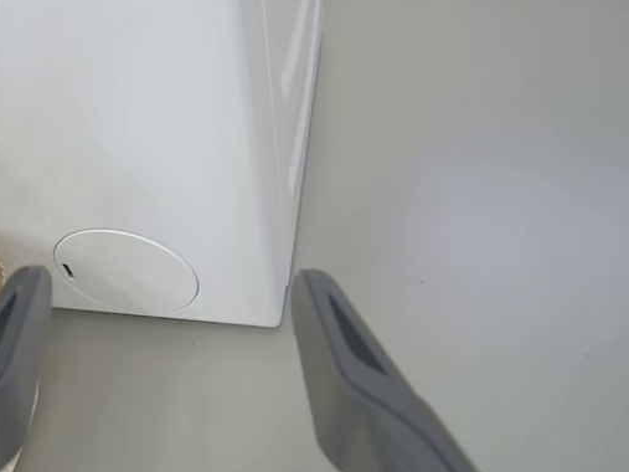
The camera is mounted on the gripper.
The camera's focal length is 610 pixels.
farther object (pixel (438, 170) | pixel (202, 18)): Pixel (438, 170)
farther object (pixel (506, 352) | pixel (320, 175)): Pixel (320, 175)
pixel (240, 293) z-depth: 16.0 inches
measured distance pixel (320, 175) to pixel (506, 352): 8.0 inches
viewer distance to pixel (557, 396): 17.0 inches
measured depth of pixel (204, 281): 15.7 inches
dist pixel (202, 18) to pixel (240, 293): 8.2 inches
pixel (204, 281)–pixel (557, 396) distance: 9.0 inches
